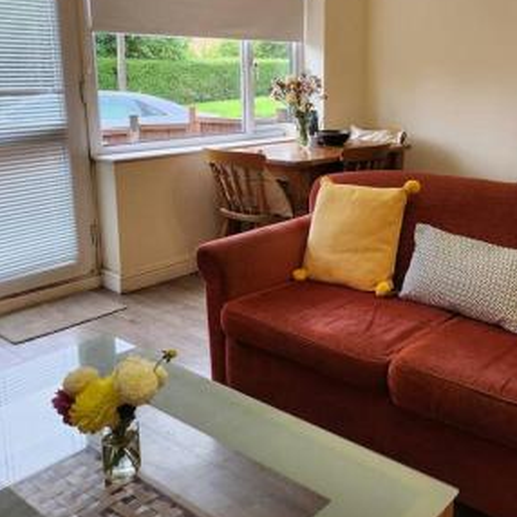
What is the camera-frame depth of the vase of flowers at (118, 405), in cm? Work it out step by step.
Edge pixels: (125, 357), (125, 480)
Actual span across the view ≈ 25.3 cm
Span in the image = 480 - 357 = 123 px
Focal length ≈ 620 px
Depth = focal length * actual span / span in the image = 620 * 25.3 / 123 = 127.5 cm
